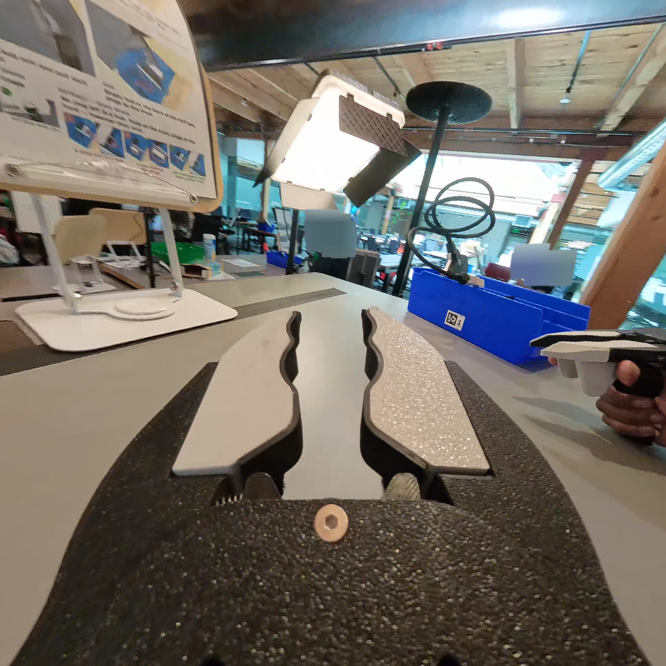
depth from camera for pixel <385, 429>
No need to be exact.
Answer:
approximately 7 centimeters
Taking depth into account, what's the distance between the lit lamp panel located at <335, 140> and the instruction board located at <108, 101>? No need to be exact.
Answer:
approximately 41 centimeters
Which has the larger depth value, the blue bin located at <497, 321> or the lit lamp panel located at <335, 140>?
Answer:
the lit lamp panel
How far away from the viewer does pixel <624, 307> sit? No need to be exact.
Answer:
approximately 136 centimeters
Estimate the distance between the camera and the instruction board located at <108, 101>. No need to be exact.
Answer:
approximately 34 centimeters
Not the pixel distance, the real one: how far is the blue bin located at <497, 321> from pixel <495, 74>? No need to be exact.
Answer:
approximately 519 centimeters
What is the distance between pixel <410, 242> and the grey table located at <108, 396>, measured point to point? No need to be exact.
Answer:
approximately 67 centimeters
